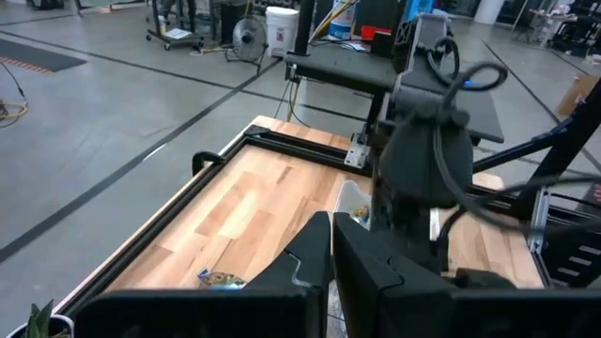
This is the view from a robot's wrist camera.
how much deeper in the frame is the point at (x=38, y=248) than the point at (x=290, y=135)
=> 56.0 cm.
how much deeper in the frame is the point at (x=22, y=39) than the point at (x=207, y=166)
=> 294.8 cm.
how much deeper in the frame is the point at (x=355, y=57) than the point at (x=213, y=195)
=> 48.6 cm.
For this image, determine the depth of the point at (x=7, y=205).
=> 166.1 cm.
